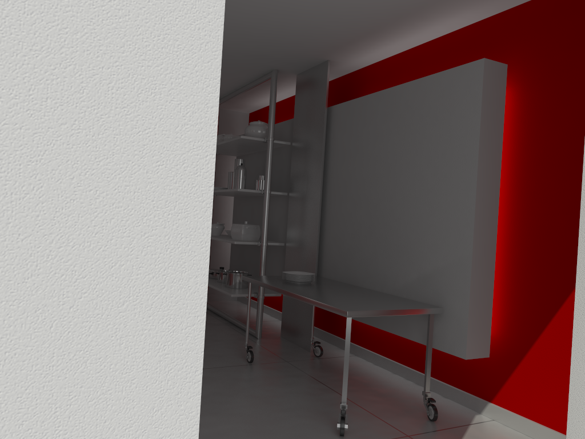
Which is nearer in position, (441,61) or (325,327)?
(441,61)

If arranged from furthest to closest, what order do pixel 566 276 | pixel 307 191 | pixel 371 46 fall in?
pixel 307 191 > pixel 371 46 > pixel 566 276

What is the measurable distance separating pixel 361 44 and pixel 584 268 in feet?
9.41

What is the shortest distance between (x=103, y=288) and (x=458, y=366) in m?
3.20

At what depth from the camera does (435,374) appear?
365 cm

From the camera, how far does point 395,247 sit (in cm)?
365

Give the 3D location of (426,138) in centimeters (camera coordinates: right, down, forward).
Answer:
(91, -55, 342)

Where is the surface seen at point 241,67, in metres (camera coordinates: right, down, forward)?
(-0.49, -1.47, 4.89)

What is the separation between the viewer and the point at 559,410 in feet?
9.18

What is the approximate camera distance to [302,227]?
4.74 metres

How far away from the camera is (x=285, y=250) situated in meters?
5.02

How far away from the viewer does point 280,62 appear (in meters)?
4.64

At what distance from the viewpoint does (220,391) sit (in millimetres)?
3374

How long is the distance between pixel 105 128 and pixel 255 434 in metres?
2.39

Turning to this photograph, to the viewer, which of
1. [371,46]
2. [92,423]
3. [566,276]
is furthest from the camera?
[371,46]

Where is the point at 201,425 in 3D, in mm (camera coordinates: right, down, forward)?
(-505, 1142, 2809)

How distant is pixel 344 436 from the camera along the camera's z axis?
9.13 feet

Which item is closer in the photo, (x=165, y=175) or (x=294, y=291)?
(x=165, y=175)

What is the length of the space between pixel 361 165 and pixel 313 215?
0.74m

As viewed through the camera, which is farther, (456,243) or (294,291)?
(294,291)

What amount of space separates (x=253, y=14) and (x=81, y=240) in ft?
10.6

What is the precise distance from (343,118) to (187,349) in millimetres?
3761

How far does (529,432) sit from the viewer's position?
293 cm
